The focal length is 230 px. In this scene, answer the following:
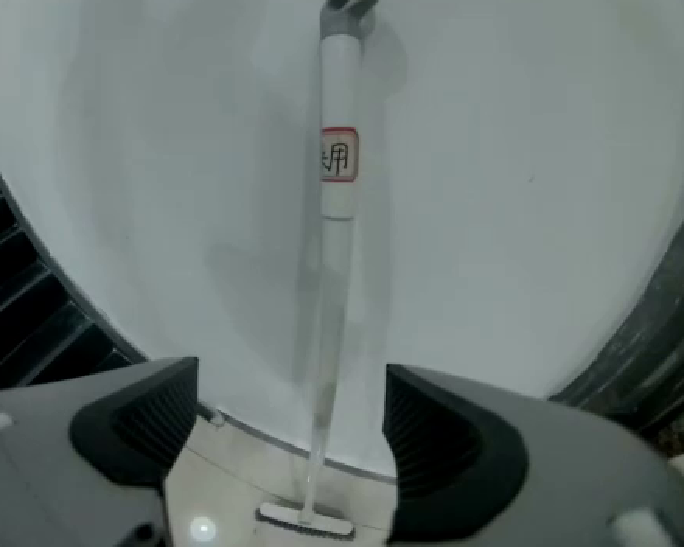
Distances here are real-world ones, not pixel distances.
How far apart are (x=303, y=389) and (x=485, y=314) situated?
0.819 ft

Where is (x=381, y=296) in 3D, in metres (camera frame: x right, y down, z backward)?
(0.033, 0.019, -0.200)

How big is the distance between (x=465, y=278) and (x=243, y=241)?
0.188 m

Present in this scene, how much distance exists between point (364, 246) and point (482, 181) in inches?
3.59

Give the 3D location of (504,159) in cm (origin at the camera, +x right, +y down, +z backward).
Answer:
(10.1, -6.5, -12.3)

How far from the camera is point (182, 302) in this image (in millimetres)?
287

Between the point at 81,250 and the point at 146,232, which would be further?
the point at 81,250

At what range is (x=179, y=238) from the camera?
218 millimetres

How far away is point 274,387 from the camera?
0.340 meters

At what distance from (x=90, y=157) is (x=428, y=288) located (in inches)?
16.94

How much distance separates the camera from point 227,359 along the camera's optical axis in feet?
1.100

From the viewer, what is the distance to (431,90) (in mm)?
110

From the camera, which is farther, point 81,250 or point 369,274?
point 81,250

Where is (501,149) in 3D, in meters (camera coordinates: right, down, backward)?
(0.099, -0.070, -0.121)

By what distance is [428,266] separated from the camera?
17.6 centimetres

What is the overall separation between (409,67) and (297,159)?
9.1 centimetres

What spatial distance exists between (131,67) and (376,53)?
0.724 ft

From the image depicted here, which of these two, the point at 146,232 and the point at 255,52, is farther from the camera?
the point at 146,232

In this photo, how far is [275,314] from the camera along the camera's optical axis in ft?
0.799

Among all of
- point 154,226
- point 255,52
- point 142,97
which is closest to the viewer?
point 255,52

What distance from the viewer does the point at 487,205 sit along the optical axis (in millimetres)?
142

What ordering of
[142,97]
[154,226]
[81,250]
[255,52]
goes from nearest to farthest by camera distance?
[255,52] → [142,97] → [154,226] → [81,250]

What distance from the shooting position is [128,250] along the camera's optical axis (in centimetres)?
26.2
